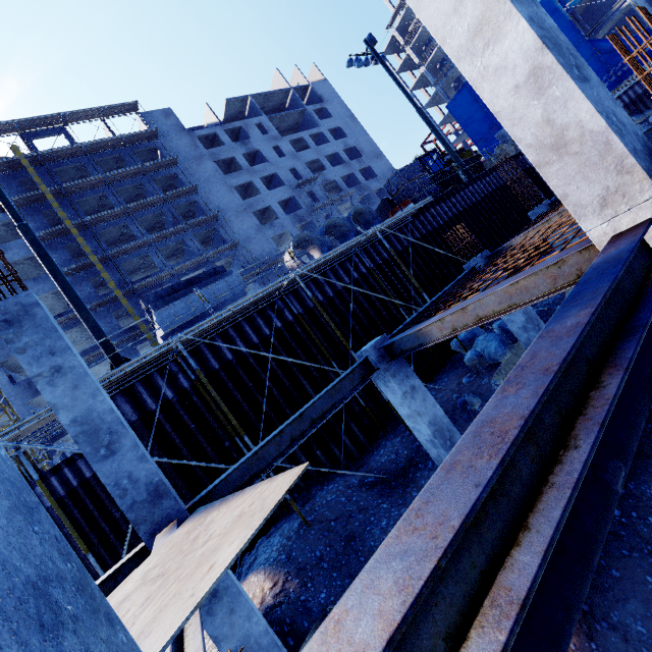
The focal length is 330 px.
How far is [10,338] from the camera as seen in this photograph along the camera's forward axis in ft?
15.6

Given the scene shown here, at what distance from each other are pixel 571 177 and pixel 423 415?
5185 mm

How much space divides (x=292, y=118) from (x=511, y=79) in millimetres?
56739

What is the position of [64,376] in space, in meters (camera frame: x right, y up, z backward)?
(-3.89, -0.75, -4.85)

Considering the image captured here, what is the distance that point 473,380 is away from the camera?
10.6m

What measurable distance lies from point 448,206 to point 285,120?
142ft

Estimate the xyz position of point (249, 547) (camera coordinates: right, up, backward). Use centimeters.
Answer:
(-209, -602, -885)

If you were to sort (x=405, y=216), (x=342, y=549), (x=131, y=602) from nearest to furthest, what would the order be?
(x=131, y=602) < (x=342, y=549) < (x=405, y=216)

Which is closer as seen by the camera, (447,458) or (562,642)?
(447,458)

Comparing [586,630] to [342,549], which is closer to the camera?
[586,630]

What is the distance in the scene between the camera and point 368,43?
20.7 metres

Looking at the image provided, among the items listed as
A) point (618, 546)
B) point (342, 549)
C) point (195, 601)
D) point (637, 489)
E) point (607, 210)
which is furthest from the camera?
point (342, 549)

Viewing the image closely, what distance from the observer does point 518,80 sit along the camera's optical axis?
10.1 ft

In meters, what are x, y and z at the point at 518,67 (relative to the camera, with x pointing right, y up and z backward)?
(1.78, 2.39, -3.02)

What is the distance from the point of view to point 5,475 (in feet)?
3.38

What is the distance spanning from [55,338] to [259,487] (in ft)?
13.4

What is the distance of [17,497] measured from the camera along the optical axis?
3.32ft

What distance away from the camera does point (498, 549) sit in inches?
54.1

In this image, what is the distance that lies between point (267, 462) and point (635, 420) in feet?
19.4

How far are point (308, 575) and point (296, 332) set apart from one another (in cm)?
684

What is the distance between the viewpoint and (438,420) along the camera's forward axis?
7.20 meters

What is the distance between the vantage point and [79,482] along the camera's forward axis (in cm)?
1409

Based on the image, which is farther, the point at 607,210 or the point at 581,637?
the point at 581,637
